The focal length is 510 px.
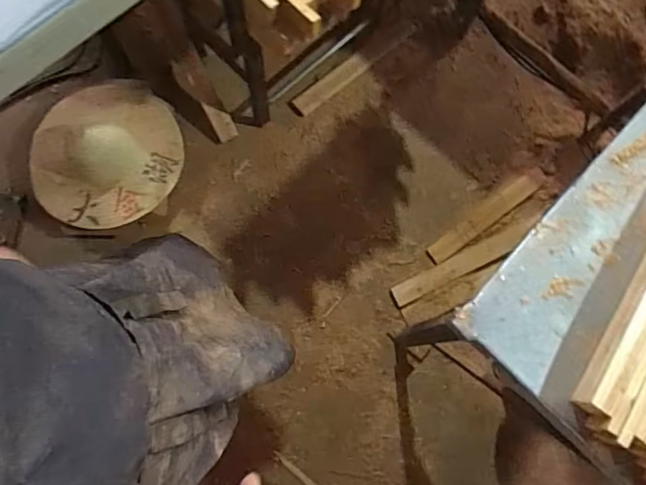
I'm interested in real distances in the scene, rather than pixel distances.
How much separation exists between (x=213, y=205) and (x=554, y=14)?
130.5 cm

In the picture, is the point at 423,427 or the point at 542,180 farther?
the point at 542,180

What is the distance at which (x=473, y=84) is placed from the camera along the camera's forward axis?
1665 mm

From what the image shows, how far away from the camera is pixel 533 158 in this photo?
5.216ft

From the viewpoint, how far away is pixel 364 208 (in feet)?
5.13

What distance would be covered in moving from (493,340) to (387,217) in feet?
2.53

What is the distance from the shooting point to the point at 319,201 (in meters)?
1.56

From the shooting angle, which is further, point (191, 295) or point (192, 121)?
point (192, 121)

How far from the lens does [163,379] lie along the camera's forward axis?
62.3 centimetres

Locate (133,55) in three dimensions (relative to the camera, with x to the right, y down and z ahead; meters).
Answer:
(-0.585, -0.580, 1.576)

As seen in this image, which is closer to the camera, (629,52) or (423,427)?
(423,427)

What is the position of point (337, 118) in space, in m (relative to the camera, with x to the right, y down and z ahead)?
(0.045, -0.391, 1.606)

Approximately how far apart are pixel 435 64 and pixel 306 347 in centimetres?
99.6

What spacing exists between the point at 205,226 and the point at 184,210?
8.1cm

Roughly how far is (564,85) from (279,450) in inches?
53.63

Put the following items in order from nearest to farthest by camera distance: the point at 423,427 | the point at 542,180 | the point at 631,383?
the point at 631,383 < the point at 423,427 < the point at 542,180

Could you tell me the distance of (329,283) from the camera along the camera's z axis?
150.2 centimetres

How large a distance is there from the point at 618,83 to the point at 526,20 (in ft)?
1.23

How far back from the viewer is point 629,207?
0.89 m

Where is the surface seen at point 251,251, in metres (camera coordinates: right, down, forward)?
(-0.211, 0.027, 1.497)

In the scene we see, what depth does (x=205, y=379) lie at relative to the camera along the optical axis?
711mm

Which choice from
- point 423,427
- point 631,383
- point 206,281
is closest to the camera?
point 631,383

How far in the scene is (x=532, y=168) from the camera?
5.194 ft
